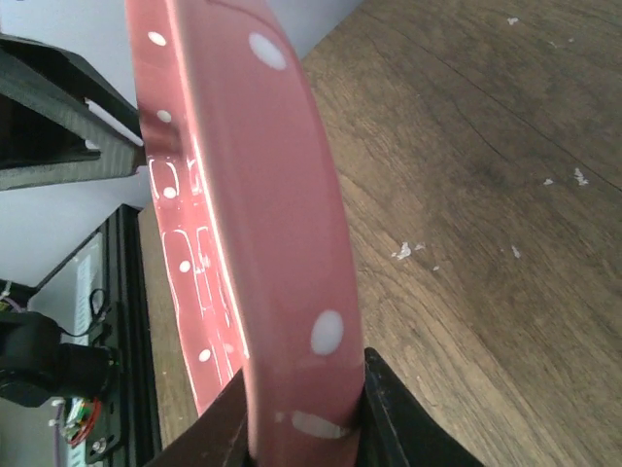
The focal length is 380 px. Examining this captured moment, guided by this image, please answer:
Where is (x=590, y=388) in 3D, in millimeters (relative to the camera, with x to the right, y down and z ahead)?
(170, 94, 226)

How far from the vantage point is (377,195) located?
37.1 centimetres

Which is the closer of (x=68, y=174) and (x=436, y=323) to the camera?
(x=68, y=174)

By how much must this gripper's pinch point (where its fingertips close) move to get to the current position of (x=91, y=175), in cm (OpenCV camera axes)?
(-10.3, -6.1, 8.0)

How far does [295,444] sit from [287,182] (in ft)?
0.15

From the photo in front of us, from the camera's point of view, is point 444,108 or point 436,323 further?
point 444,108

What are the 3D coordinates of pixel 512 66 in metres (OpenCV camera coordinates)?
(0.185, -0.152, 0.342)

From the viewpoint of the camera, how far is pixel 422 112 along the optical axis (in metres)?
0.38

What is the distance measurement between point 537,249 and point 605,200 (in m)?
0.05

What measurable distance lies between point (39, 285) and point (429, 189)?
2.555 ft

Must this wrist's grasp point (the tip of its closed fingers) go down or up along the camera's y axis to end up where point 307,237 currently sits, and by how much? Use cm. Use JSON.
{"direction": "up", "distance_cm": 3.4}

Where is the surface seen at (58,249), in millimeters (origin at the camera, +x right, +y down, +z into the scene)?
(-477, 31, 716)

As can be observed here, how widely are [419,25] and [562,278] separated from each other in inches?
12.75

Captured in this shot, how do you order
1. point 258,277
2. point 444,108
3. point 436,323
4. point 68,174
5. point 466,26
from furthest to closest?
point 466,26, point 444,108, point 436,323, point 68,174, point 258,277

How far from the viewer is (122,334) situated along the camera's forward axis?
0.50 m

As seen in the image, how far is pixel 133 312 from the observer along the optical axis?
52.1cm

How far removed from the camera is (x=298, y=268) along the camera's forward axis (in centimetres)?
6.5

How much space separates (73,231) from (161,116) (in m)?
0.63

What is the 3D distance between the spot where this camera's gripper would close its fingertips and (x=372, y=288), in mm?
246

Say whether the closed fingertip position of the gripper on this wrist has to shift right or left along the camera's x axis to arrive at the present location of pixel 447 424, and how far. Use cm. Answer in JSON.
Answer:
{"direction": "right", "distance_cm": 9.5}

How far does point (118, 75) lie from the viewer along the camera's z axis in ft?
1.75

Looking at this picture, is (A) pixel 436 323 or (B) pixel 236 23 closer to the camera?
(B) pixel 236 23

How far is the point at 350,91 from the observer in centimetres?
45.3

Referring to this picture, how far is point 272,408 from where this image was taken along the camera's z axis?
6.3cm

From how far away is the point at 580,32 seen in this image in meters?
0.32

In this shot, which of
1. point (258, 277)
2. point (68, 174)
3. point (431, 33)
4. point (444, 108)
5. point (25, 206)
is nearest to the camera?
point (258, 277)
